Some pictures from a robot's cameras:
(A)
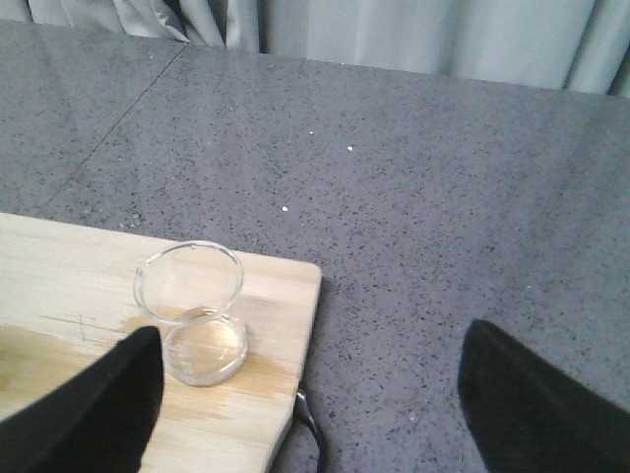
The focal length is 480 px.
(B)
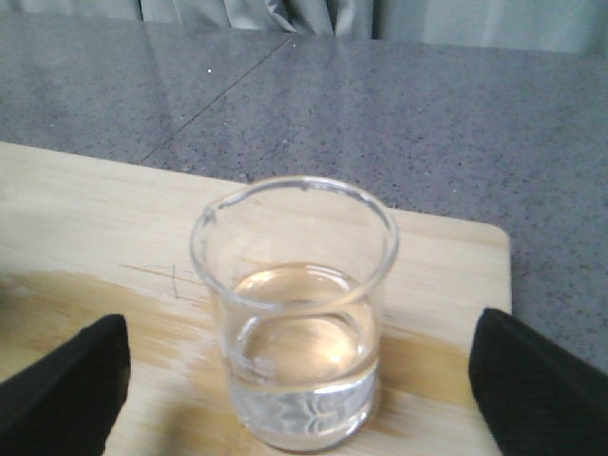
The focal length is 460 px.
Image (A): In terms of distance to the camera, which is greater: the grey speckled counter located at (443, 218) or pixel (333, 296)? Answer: The grey speckled counter located at (443, 218)
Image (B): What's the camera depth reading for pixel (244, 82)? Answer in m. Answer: About 0.413 m
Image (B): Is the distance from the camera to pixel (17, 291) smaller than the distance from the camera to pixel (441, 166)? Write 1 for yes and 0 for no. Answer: 1
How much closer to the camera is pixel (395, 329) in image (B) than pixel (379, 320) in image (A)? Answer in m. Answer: 0.144 m
